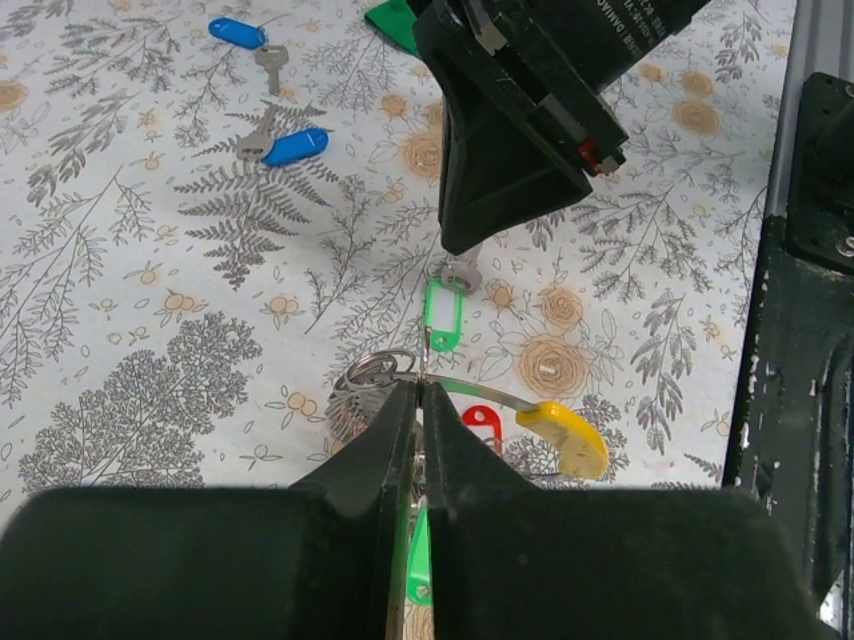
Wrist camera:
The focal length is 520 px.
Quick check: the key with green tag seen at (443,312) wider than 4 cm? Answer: No.
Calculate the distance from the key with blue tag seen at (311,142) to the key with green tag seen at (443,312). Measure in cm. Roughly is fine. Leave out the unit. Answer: 15
